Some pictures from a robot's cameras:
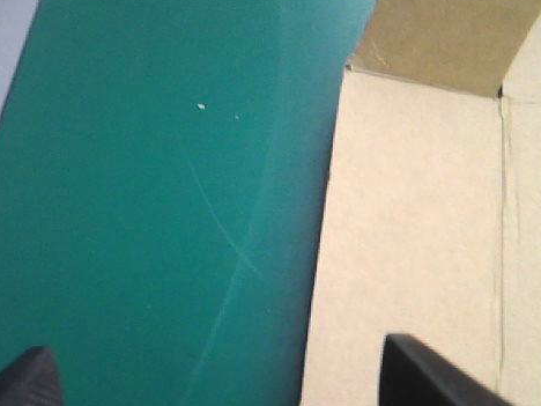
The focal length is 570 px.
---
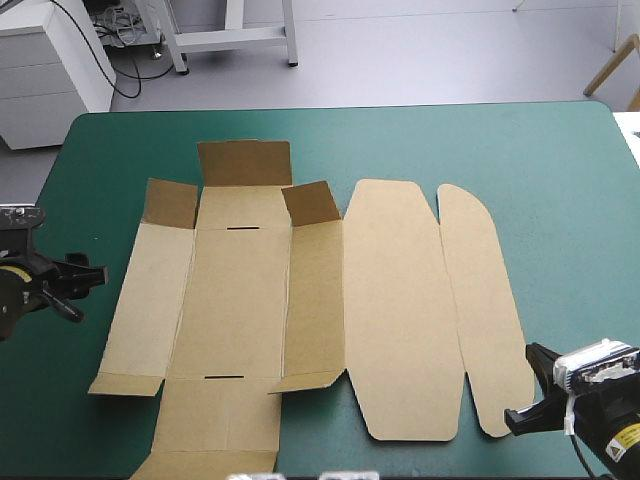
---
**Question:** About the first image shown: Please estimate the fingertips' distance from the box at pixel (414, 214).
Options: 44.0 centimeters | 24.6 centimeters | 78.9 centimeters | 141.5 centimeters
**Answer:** 24.6 centimeters

